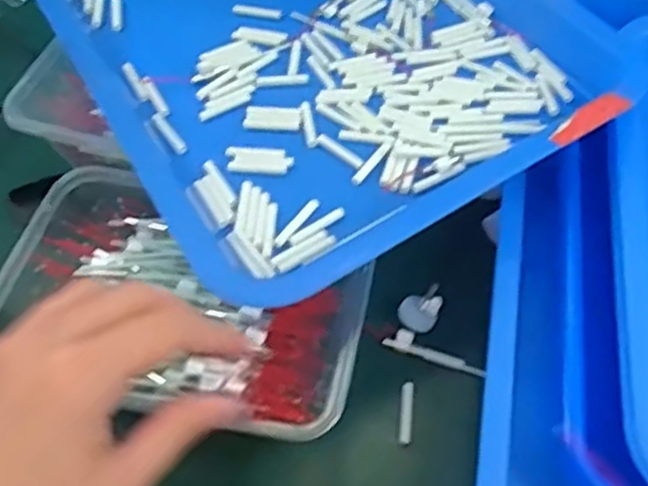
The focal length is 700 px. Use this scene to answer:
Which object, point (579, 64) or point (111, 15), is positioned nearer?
point (579, 64)

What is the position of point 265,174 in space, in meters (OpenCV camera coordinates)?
(-0.030, -0.036, 0.365)

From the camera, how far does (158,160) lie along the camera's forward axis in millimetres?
370

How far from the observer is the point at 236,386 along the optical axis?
0.34 meters

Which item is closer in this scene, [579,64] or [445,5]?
[579,64]

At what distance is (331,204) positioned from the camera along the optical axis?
1.160 ft

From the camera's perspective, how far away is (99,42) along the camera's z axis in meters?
0.42

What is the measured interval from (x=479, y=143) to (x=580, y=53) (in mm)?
93

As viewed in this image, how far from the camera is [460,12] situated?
0.43 metres

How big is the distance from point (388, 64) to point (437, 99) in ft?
0.13

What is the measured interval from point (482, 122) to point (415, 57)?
2.53 inches

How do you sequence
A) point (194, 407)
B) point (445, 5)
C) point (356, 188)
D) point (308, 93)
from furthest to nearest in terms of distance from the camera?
point (445, 5)
point (308, 93)
point (356, 188)
point (194, 407)

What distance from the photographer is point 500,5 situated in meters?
0.43

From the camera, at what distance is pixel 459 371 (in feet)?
1.26

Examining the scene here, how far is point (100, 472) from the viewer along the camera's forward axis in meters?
0.24

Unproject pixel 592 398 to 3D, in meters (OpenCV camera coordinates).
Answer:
(0.127, 0.073, 0.331)

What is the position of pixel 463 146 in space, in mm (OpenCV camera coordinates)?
(76, -52, 369)

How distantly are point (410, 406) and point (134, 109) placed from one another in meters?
0.22

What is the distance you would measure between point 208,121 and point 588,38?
0.753 feet

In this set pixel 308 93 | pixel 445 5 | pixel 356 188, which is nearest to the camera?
pixel 356 188

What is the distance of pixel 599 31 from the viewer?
40.2 cm

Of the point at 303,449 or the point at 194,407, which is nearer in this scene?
the point at 194,407

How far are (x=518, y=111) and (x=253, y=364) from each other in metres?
0.20
